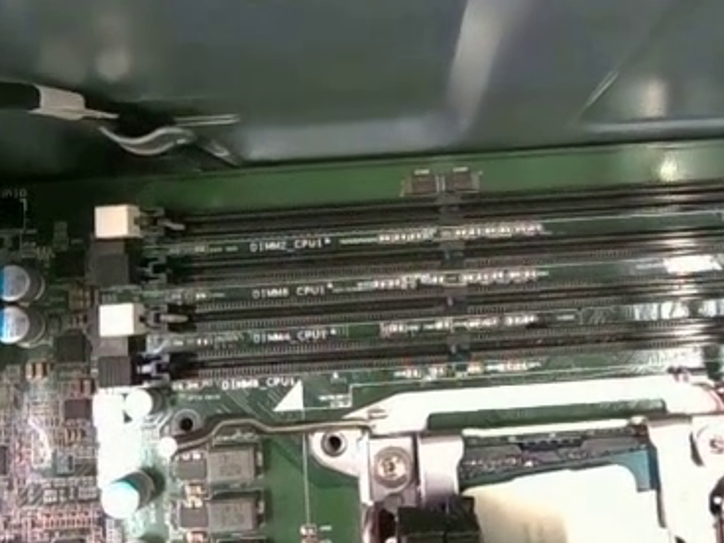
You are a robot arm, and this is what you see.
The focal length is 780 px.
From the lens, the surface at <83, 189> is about 180 mm away.
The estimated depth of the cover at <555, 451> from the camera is 168 mm.
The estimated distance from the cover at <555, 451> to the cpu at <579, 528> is 16 mm.
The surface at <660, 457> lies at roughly 164 mm from the camera.
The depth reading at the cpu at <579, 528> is 162 mm.
